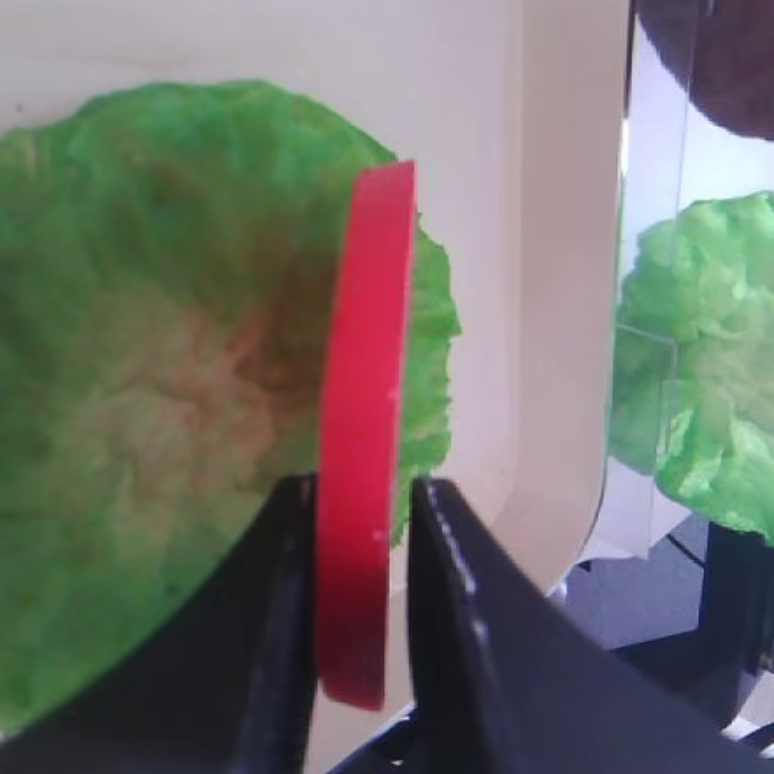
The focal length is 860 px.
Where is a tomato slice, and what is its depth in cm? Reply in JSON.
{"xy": [365, 460], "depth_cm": 9.1}
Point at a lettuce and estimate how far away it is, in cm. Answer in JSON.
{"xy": [100, 441], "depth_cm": 14.2}
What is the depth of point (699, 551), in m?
0.45
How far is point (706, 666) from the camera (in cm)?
44.8
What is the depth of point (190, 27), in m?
0.15
